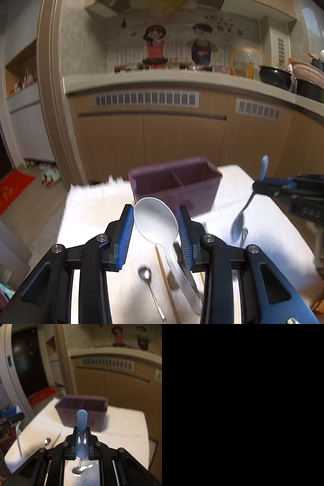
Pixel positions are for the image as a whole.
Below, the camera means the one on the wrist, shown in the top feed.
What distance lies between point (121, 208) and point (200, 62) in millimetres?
1242

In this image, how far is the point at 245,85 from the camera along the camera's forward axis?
1.946 feet

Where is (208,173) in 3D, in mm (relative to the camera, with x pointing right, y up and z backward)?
(110, -25, -351)

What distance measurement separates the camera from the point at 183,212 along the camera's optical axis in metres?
0.10

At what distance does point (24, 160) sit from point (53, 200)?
1.09 m

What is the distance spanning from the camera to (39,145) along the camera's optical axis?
126.8 centimetres

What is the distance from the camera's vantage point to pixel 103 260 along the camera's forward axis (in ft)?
0.20

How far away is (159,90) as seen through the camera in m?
0.71

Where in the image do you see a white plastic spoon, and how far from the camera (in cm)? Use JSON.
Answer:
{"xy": [157, 219], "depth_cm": 12.4}

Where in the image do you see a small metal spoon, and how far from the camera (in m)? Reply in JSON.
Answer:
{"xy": [145, 272], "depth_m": 0.225}

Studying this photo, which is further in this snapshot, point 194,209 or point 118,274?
point 194,209

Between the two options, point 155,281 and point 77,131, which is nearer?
point 155,281

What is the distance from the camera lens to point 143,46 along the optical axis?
1.05 m

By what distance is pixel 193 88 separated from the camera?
682 mm

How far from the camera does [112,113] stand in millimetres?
819

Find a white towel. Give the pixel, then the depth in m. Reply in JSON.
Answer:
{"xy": [97, 206], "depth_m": 0.365}

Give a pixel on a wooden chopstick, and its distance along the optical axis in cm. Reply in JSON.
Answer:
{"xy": [164, 274], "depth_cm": 22.4}

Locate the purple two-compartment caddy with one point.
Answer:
[176,184]

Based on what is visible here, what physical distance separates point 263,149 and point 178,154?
51.4 cm

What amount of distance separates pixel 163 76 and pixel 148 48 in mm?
708

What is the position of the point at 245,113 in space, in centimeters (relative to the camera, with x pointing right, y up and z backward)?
(43.3, 25.5, -68.8)
